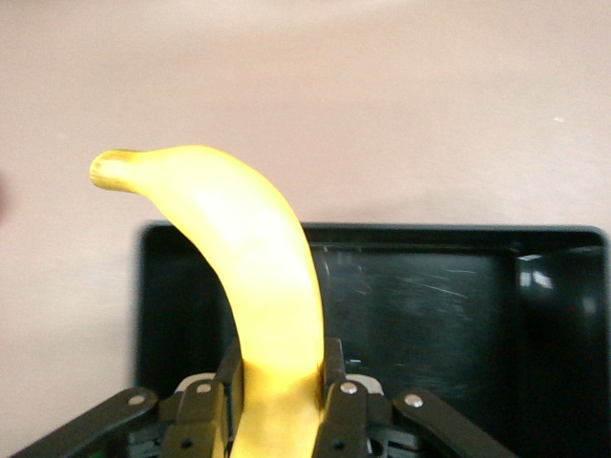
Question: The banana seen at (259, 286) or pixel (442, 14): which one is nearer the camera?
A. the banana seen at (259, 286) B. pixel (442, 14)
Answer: A.

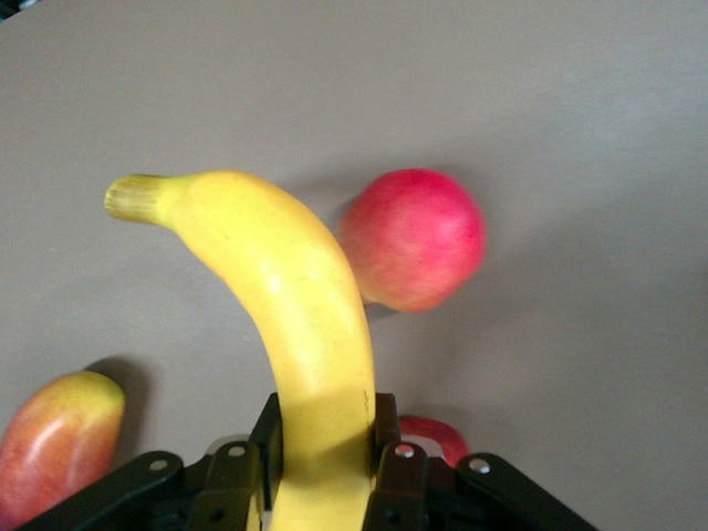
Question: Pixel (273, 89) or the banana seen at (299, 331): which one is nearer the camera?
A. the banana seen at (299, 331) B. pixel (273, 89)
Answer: A.

